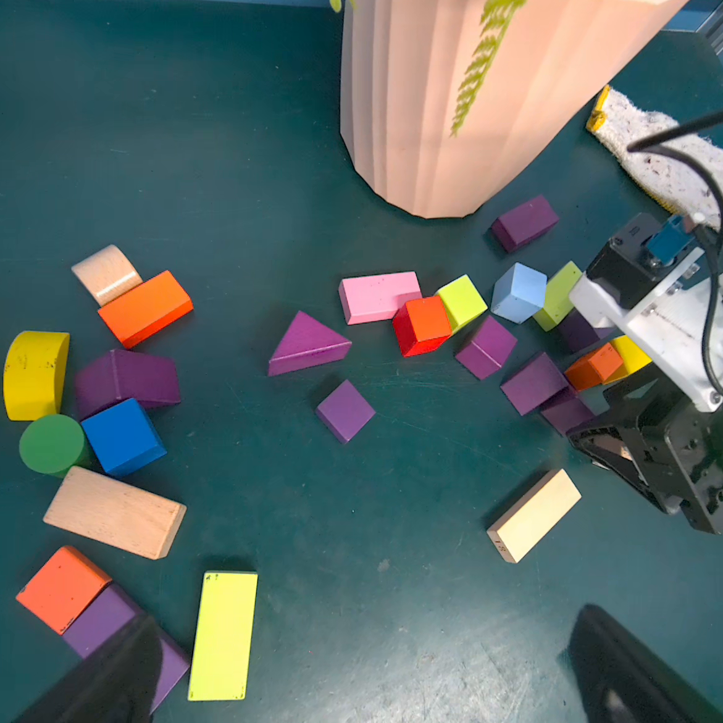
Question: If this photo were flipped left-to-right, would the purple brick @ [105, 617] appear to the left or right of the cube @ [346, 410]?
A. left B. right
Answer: B

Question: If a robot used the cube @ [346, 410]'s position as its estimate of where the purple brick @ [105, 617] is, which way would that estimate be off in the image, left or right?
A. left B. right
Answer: B

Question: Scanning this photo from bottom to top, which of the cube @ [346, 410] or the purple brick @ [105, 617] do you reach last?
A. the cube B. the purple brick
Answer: A

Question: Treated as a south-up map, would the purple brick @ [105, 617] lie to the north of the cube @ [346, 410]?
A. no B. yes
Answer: B

